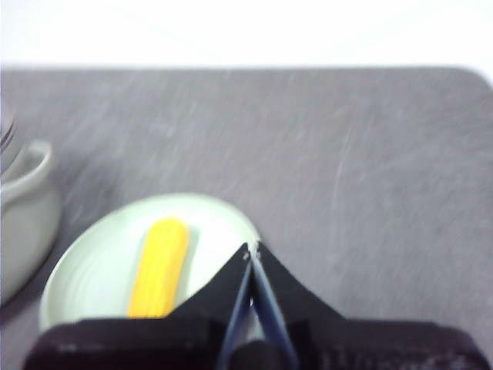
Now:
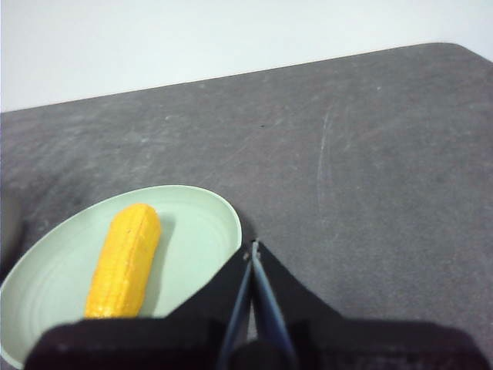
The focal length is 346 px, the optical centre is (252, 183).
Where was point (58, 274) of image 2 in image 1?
[97, 269]
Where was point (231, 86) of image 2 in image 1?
[256, 82]
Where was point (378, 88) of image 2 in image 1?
[398, 113]
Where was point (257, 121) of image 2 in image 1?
[280, 130]
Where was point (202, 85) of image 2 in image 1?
[228, 75]
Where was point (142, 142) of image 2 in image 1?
[168, 134]
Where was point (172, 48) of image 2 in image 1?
[203, 33]
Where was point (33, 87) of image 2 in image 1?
[59, 48]
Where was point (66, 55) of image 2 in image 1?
[96, 23]
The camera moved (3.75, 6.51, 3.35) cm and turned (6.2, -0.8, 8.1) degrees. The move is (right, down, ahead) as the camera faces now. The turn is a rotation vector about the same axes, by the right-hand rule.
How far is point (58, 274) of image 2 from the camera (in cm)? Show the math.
Same point in image 1: (97, 269)
Lens distortion: small
With the camera's turn undone = (97, 269) rotated by (-6.2, 0.8, -8.1) degrees = (114, 331)
Disparity in y = 331 - 274 = 57 px
Pixels from centre = 331 - 183 = 148 px
Depth = (focal length · move down - pixels from centre · move ahead) / disparity = (346 · 6.51 - 148 · 3.35) / 57 = (2252.46 - 495.8) / 57 = 1756.66 / 57 = 30.8 cm
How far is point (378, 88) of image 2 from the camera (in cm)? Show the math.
Same point in image 1: (398, 113)
Lens distortion: small
With the camera's turn undone = (398, 113) rotated by (-6.2, 0.8, -8.1) degrees = (392, 131)
Disparity in y = 131 - 88 = 43 px
Pixels from centre = 131 - 183 = -52 px
Depth = (focal length · move down - pixels from centre · move ahead) / disparity = (346 · 6.51 - (-52) · 3.35) / 43 = (2252.46 - (-174.2)) / 43 = 2426.66 / 43 = 56.4 cm
